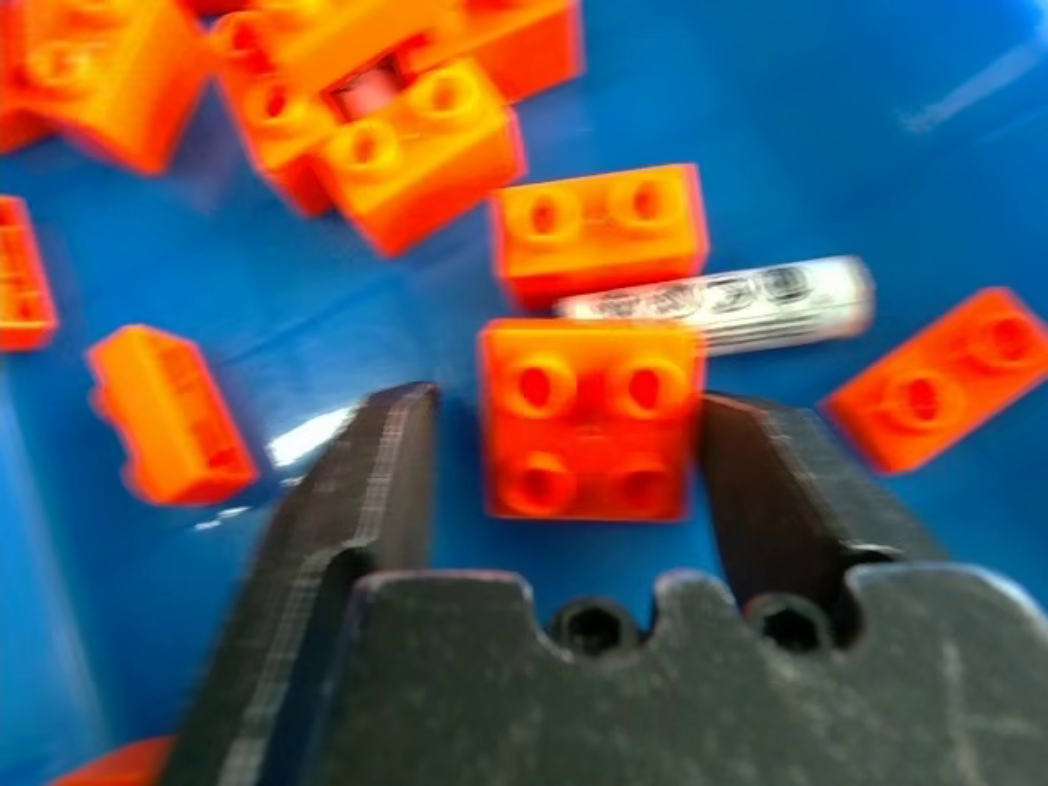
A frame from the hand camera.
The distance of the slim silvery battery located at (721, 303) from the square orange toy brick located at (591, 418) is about 2.8 centimeters.
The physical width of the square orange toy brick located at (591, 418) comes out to 3.2 centimeters.
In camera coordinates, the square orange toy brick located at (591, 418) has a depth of 9.6 centimeters.
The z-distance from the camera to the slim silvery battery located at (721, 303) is 10.2 centimeters.
